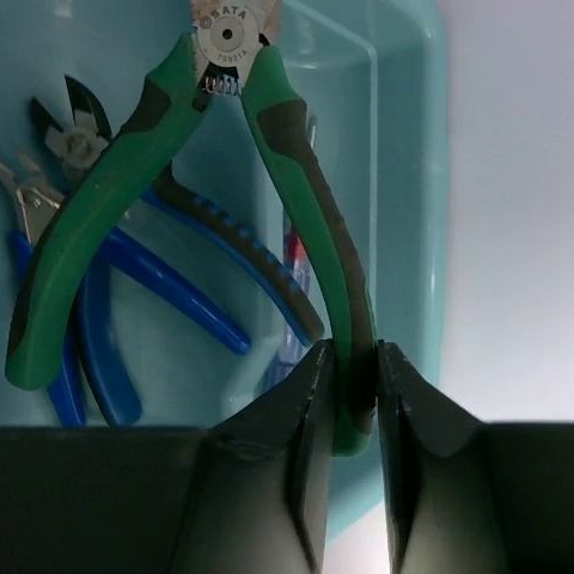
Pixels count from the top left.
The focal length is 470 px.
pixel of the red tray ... Not in the image
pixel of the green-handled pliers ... [289, 154]
